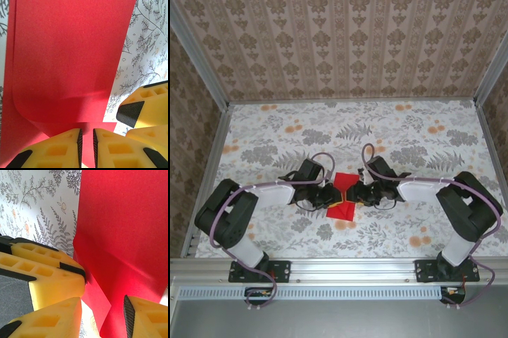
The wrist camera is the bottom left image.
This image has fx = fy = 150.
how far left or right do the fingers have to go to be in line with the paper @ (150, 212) 2.8 cm right
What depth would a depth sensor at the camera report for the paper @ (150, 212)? 9.0 cm
